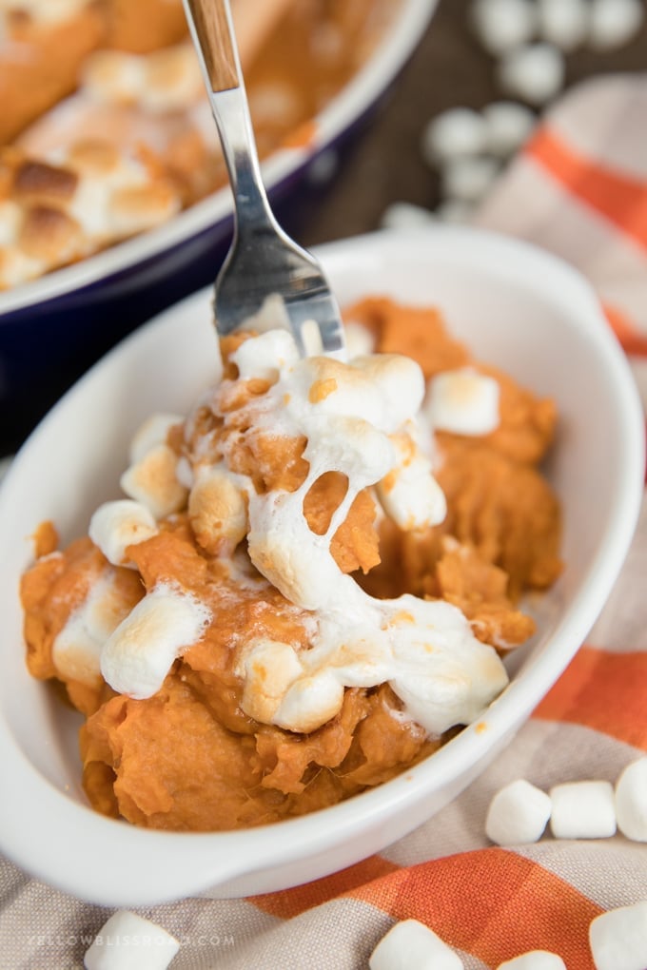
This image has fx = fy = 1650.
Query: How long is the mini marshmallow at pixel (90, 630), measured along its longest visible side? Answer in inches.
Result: I'd say 0.8 in.
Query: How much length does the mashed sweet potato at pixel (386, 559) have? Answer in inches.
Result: It's 4.3 in long.
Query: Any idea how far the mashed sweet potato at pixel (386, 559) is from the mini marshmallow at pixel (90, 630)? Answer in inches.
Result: Close to 2.4 in.
